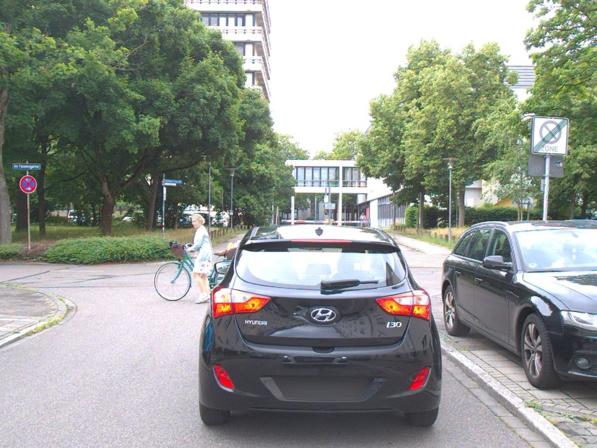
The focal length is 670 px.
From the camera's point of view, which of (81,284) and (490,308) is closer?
(490,308)

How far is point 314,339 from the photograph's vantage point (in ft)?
14.5

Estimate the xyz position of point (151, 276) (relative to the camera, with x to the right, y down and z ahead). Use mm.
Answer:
(-3990, 1355, 18030)

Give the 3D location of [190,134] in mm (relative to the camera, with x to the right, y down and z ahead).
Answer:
(-4723, -3726, 29027)

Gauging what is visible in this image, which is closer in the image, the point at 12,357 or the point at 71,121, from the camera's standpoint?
the point at 12,357

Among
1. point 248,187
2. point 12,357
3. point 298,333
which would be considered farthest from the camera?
point 248,187

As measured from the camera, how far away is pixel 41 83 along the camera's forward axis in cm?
2251

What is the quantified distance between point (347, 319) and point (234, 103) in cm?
2720

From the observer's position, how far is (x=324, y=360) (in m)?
4.38

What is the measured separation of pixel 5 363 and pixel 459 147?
37.7 m

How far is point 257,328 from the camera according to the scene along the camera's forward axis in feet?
14.2

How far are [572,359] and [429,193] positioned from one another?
158 ft

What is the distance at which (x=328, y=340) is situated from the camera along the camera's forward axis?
4.41m

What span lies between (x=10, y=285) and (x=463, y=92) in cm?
3179

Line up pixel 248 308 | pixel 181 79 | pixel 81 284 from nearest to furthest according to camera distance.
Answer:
1. pixel 248 308
2. pixel 81 284
3. pixel 181 79

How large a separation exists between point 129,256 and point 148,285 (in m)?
8.29

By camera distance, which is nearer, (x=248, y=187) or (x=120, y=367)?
(x=120, y=367)

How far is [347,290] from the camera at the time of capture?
4.49m

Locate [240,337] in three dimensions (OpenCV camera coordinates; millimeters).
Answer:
(-376, 706, 4362)

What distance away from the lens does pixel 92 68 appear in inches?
927

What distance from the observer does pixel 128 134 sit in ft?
86.3

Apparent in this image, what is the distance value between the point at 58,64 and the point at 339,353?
901 inches

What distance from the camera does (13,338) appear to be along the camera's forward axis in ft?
29.7
